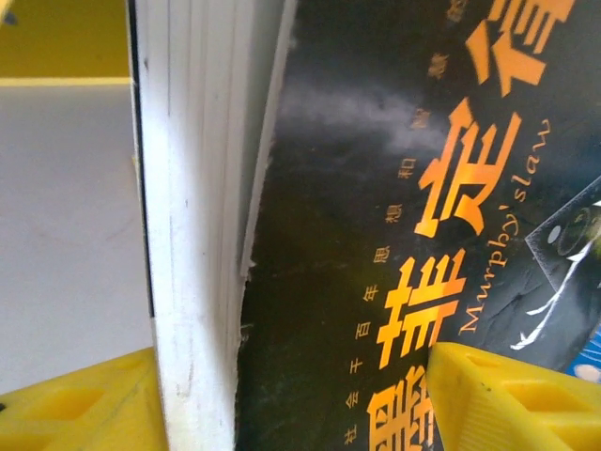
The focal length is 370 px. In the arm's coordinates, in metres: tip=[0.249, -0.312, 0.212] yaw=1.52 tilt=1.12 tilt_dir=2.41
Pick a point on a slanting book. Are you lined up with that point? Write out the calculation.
Slanting book: pixel (426, 206)
Spot straight below the gripper: (38, 357)
Error right in the picture ≈ -0.013 m (as if seen from straight overhead; perspective puts the point's pixel right of the landing spot)
Error up in the picture ≈ 0.028 m
Picture right, in the arm's axes = (cos(yaw), sin(yaw)) = (cos(1.52), sin(1.52)) = (0.051, 0.999)
Picture up, in the arm's axes = (-sin(yaw), cos(yaw)) = (-0.999, 0.051)
Move = error right × picture right + error up × picture up = -0.013 × (0.051, 0.999) + 0.028 × (-0.999, 0.051) = (-0.029, -0.012) m
Target = tip + move = (0.249, -0.312) + (-0.029, -0.012) = (0.220, -0.324) m
Distance to move = √((-0.029)² + (-0.012)²) = 0.031 m
Lined up (within 0.02 m)? 0.031 ≥ 0.02, so no
